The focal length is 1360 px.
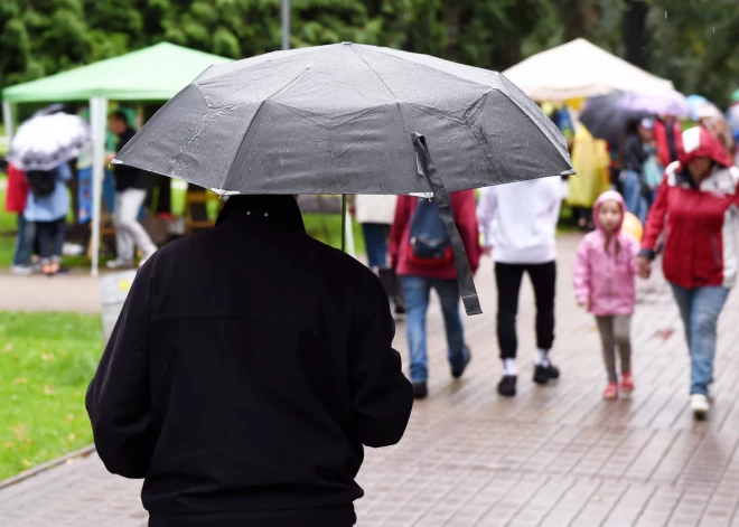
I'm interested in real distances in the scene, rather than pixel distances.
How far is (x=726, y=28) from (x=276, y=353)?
44422 mm

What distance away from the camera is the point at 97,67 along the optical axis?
16.5 meters

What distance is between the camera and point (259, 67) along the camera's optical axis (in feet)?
11.4

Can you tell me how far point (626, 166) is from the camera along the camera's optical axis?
18875 millimetres

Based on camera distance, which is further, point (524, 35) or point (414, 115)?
point (524, 35)

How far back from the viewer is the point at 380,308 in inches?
124

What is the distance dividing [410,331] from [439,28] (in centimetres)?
2170

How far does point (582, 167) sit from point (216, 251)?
733 inches

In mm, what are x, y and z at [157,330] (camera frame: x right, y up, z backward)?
(-480, -152, -3066)

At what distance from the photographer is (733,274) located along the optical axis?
8.36 metres

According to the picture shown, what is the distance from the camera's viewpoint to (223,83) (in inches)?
133

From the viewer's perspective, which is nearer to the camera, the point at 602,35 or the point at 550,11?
the point at 550,11

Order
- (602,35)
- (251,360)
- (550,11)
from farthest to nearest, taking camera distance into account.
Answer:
(602,35), (550,11), (251,360)

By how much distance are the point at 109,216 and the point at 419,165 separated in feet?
49.8

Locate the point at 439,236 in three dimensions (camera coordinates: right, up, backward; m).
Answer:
(0.46, 0.18, -8.83)

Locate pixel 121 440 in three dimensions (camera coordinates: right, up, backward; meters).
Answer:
(-0.57, -0.41, -3.12)

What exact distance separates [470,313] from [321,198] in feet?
46.9

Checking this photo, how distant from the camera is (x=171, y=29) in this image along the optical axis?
23000 millimetres

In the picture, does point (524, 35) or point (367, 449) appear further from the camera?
point (524, 35)

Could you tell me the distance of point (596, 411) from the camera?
8617 millimetres

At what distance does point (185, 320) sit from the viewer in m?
3.05

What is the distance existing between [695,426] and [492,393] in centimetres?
159

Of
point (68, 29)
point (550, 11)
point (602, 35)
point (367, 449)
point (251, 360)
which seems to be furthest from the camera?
point (602, 35)
